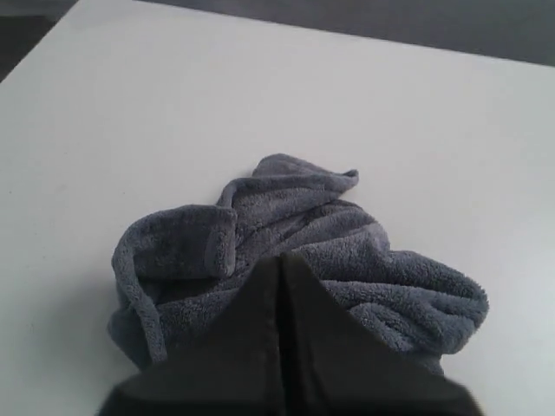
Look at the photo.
### Please report the distance between the lens and point 13,33.
(a) 2.461m
(b) 4.792m
(c) 1.264m
c

### From the camera, how far is point 70,139?
(a) 0.375m
(b) 0.559m
b

### Point 323,183: less than 0.3m from camera?
(a) Yes
(b) No
b

### please estimate depth for point 153,185
(a) 0.515m
(b) 0.730m
a

### For the log: distance between point 153,185 and point 365,229?
(a) 0.255m
(b) 0.175m
(c) 0.372m
a

